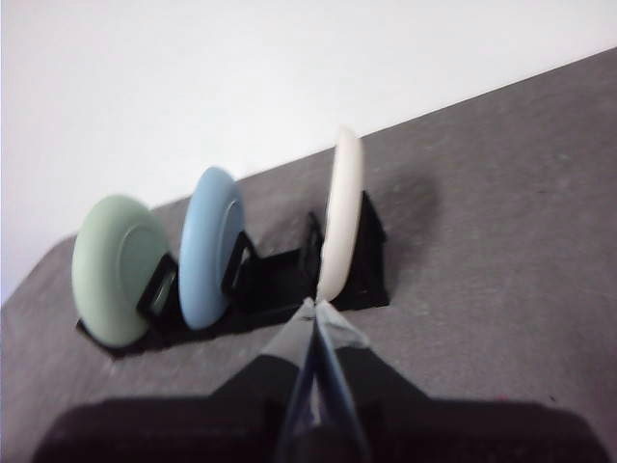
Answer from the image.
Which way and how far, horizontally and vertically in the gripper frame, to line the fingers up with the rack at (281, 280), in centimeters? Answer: 5 cm to the left; 20 cm down
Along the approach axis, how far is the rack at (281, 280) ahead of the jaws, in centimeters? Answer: 40 cm
